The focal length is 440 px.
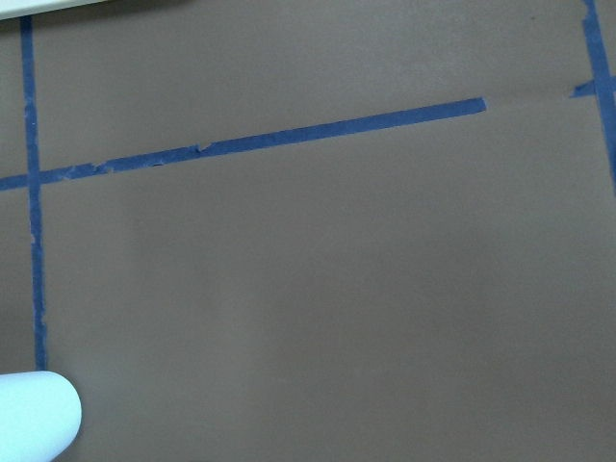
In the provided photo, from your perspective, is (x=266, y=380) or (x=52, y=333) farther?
(x=52, y=333)

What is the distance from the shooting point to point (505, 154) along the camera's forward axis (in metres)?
0.283

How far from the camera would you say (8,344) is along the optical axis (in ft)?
1.050

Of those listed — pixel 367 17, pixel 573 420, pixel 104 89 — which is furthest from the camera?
pixel 104 89

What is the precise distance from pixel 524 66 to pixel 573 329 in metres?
0.168

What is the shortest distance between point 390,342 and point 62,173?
0.861ft

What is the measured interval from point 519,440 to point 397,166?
184 mm

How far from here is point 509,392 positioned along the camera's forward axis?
0.886ft

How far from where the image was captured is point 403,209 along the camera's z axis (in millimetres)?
289

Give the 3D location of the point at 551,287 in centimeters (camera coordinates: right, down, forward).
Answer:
(14.8, 3.5, 27.2)

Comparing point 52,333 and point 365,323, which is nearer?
point 365,323

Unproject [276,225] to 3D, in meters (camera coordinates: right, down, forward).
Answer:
(-0.022, -0.003, 0.300)

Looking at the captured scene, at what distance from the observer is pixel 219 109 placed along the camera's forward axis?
314 millimetres

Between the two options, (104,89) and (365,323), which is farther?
(104,89)

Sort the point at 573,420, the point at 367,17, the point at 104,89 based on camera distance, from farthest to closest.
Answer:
the point at 104,89, the point at 367,17, the point at 573,420

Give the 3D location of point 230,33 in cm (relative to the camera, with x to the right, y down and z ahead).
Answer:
(-5.6, -14.0, 31.8)

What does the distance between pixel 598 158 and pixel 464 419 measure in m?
0.181

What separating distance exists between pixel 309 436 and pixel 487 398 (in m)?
0.113

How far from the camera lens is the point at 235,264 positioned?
0.302 meters

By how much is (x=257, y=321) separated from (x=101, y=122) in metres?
0.185

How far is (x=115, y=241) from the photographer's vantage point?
0.316 m

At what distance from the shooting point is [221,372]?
0.297 m

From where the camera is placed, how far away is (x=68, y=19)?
33.8 cm
